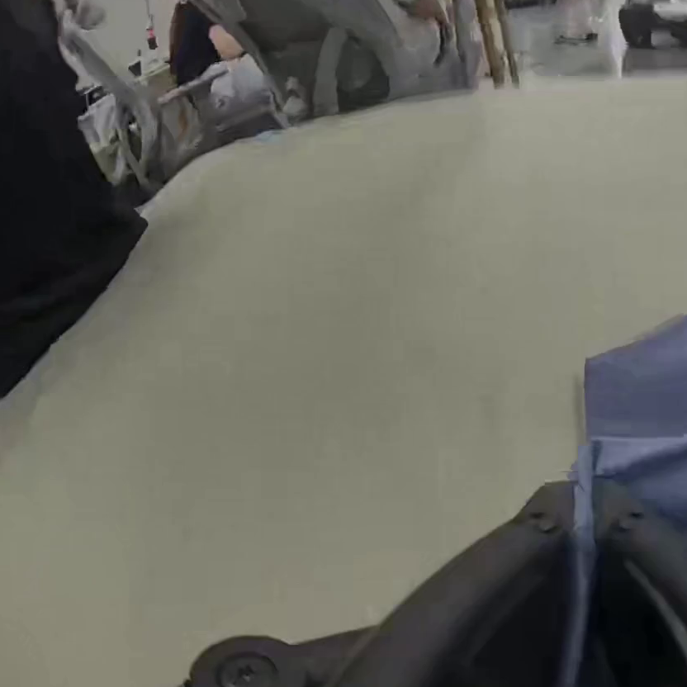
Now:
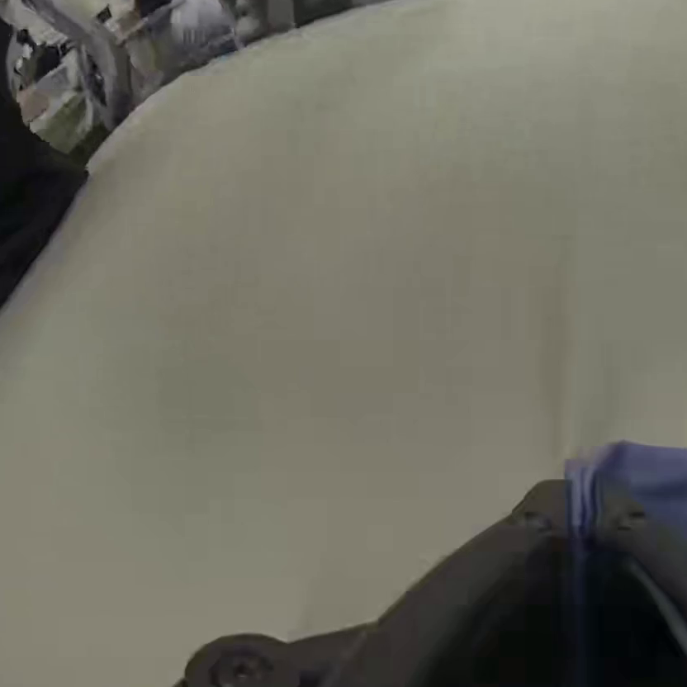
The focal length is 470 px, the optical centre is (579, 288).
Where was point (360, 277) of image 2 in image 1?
[477, 325]
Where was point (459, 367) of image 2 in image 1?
[561, 376]
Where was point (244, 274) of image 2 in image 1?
[373, 321]
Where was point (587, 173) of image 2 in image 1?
[626, 259]
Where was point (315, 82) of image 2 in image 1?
[385, 173]
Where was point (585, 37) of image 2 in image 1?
[609, 149]
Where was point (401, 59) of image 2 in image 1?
[460, 160]
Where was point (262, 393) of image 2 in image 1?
[415, 398]
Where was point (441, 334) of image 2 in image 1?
[545, 358]
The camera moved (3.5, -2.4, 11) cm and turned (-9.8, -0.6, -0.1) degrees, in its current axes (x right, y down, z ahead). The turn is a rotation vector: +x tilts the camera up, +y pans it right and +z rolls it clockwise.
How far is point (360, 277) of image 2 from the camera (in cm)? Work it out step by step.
In image 1: (477, 325)
Lens distortion: too large to triangulate
Estimated depth: about 20.1 cm
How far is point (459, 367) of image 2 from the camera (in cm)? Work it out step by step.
In image 1: (561, 376)
Lens distortion: small
Corrected for the turn = (561, 376) rotated by (9.8, 0.6, 0.1) degrees = (566, 295)
Disparity in x = 566 - 459 = 107 px
Pixels from centre = 566 - 579 = -13 px
Depth = (focal length * move right - pixels from centre * move ahead) / disparity = (470 * 3.5 - (-13) * 11) / 107 = (1645 - (-143)) / 107 = 1788 / 107 = 16.7 cm
